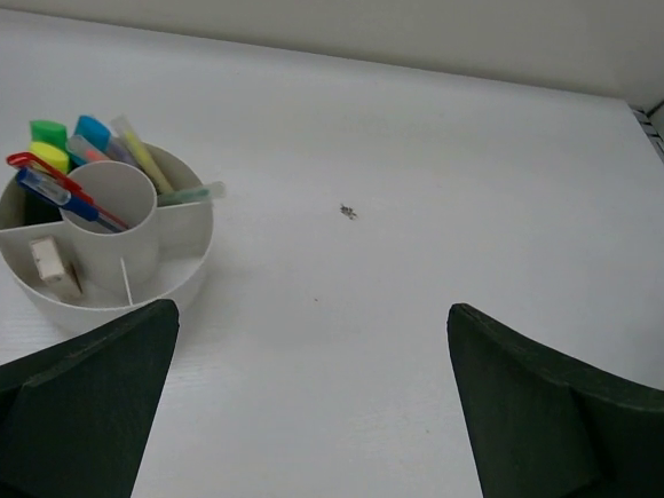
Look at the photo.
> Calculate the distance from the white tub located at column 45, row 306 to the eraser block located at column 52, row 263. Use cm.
about 2.9 cm
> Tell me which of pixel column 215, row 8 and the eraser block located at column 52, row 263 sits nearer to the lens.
the eraser block located at column 52, row 263
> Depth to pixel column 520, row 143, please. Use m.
about 0.671 m
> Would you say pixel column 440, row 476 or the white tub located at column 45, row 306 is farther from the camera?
pixel column 440, row 476
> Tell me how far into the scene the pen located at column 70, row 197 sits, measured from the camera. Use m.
about 0.289 m
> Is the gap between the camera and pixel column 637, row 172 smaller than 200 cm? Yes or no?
yes
